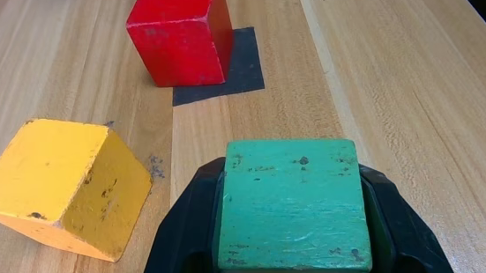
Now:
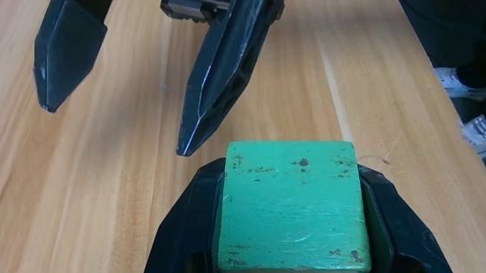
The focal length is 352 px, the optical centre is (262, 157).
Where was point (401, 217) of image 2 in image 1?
on the gripper
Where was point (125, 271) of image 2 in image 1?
[61, 78]
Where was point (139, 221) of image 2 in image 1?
[78, 43]
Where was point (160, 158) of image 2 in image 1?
[102, 0]
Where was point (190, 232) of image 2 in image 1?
on the gripper
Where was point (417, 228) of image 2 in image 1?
on the gripper
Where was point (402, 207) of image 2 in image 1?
on the gripper
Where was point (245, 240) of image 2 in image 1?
moved
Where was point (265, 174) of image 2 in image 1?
moved
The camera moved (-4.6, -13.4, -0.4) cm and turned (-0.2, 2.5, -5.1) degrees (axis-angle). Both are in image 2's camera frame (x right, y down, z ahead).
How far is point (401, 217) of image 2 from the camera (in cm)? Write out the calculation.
Same point in image 1: it moves with the camera, so can't triangulate
Depth by eye ≈ 9.1 cm
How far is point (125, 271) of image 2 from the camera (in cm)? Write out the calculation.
Same point in image 1: (61, 78)
Lens distortion: small
Without the rotation = (61, 78) rotated by (0.2, -2.5, 5.1) degrees = (48, 56)
Shift in y = 56 − 271 = -215 px
Pixels from centre = 56 − 157 = -101 px
Depth = (focal length × move down − pixels from centre × move ahead) ÷ shift = (352 × (-13.4) − (-101) × (-0.4)) ÷ (-215) = (-4716.8 − 40.4) ÷ (-215) = -4757.2 ÷ (-215) = 22.1 cm
